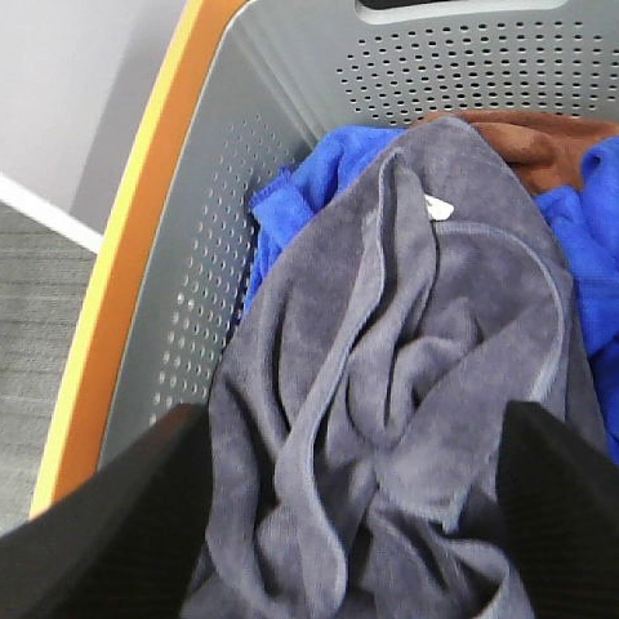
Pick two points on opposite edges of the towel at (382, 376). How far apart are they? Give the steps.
Real size ≈ 19.4 cm
Endpoints: (223, 355), (596, 405)
Size in pixels = √((596 − 223)² + (405 − 355)²) = 376 px
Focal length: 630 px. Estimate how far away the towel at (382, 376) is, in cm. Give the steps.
Depth = focal length × real size ÷ size in pixels = 630 × 19.4 ÷ 376 = 32.5 cm
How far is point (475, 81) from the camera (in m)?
0.398
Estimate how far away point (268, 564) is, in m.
0.286
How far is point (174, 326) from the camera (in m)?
0.327
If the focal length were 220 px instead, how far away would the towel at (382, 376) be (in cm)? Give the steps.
Depth = focal length × real size ÷ size in pixels = 220 × 19.4 ÷ 376 = 11.4 cm
